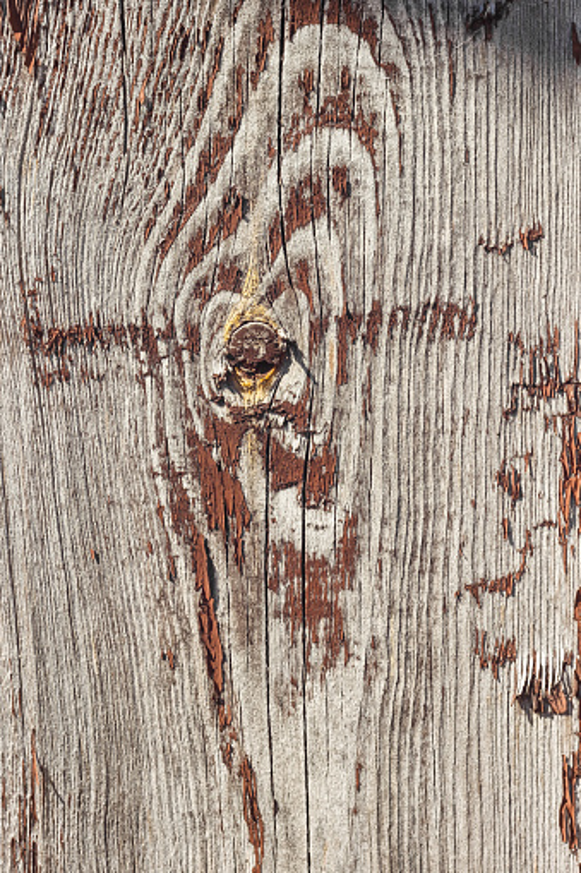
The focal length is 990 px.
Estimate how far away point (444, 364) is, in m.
0.295
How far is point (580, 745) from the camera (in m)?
0.303
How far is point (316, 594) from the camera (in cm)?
29.8
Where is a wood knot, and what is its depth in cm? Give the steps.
Position in the image: (256, 350)
Endpoints: (242, 381), (266, 325)
Apparent size = √((266 - 242)² + (381 - 325)²) = 61 px
True size ≈ 1.8 cm
Distance = focal length × true size / apparent size = 990 × 1.8 / 61 = 29.2 cm
